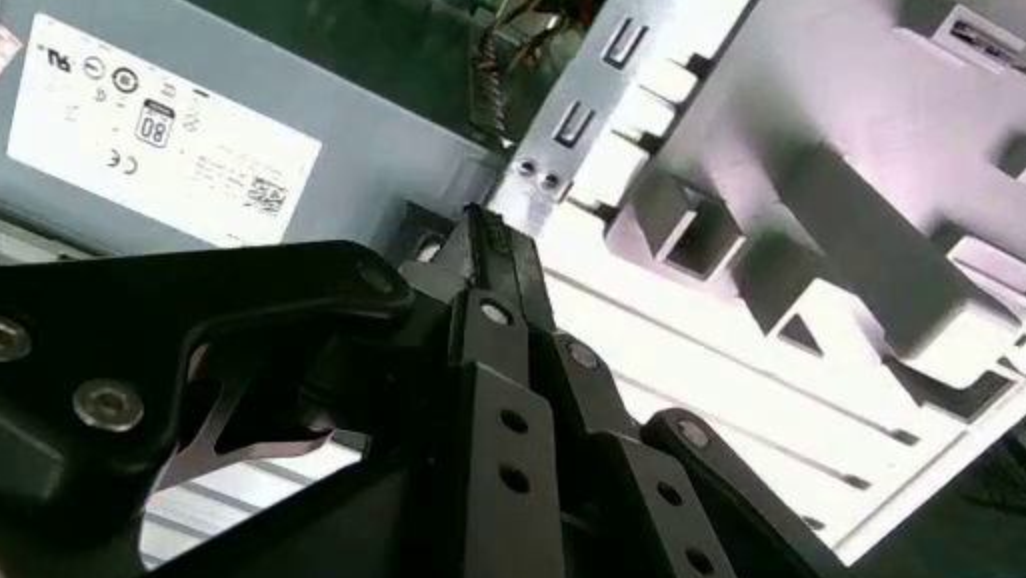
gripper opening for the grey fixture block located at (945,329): 3 cm
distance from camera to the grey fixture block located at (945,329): 25 cm
